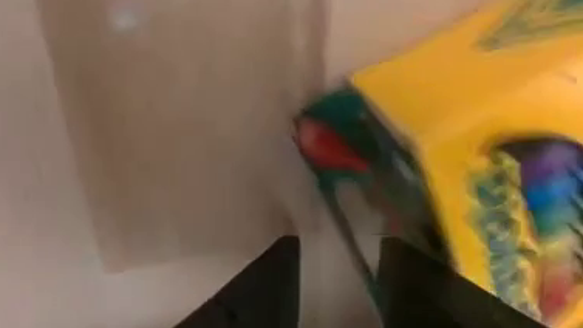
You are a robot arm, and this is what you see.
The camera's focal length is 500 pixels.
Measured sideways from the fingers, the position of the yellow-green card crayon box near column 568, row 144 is 3 cm right.
